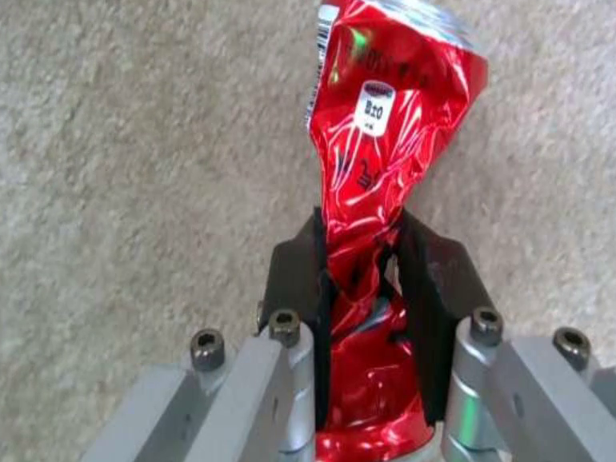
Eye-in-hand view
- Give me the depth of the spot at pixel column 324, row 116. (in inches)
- The estimated depth of the spot at pixel column 324, row 116 from the camera is 4.6 inches.
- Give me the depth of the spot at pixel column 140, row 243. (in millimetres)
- The spot at pixel column 140, row 243 is at a depth of 149 millimetres.
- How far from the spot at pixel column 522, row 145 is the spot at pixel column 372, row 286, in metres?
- The straight-line distance between the spot at pixel column 372, row 286 and the spot at pixel column 522, row 145 is 0.075 metres.
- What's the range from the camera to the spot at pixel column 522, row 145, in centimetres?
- In this image, the depth of the spot at pixel column 522, row 145 is roughly 14.1 centimetres.
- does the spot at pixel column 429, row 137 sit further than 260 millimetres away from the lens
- No
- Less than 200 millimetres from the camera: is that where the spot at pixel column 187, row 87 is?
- Yes
